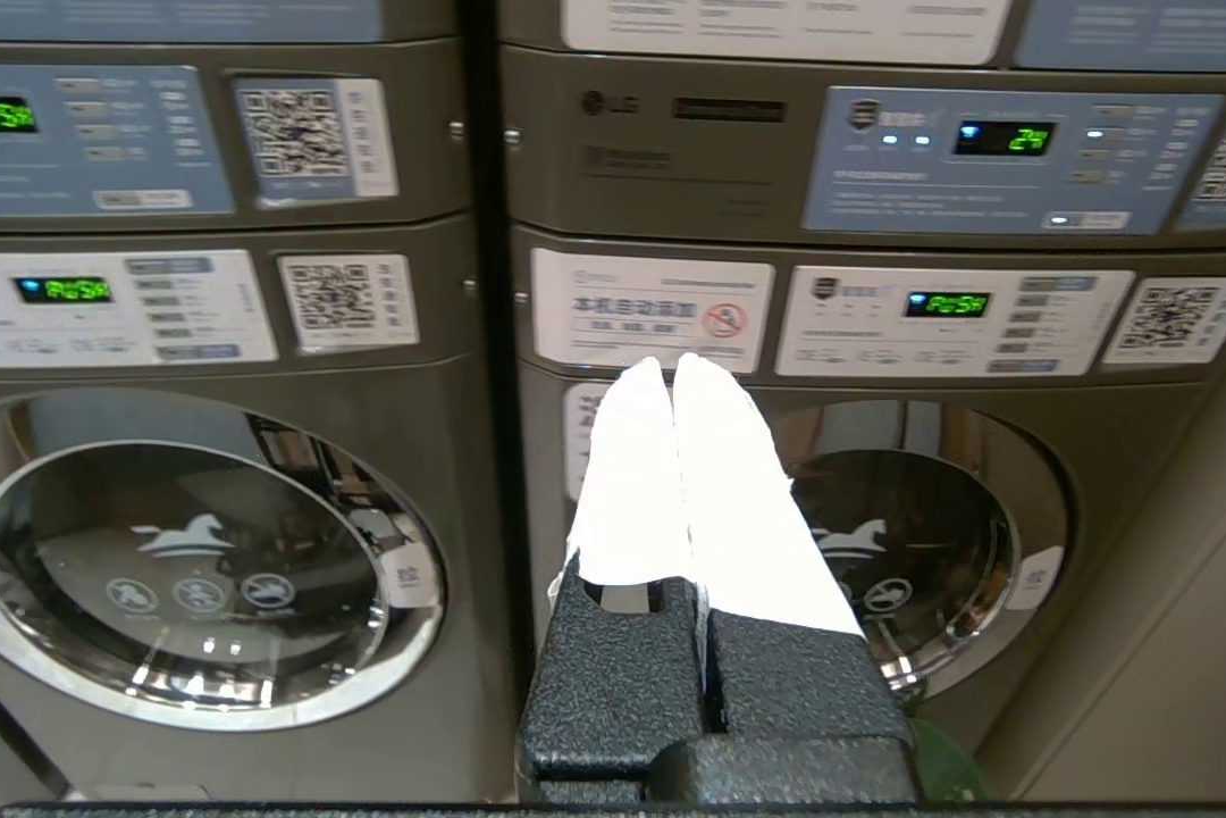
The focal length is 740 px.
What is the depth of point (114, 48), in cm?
47.8
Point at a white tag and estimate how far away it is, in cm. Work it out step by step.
Pixel: (623, 308)
Edges: (532, 304), (766, 320)
Size in pixels = sqrt((766 - 532)^2 + (320 - 304)^2) = 235 px
Physical size ≈ 19.2 cm
Depth = focal length * physical size / size in pixels = 740 * 19.2 / 235 = 60.5 cm
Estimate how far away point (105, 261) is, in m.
0.565
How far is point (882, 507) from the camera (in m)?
0.764
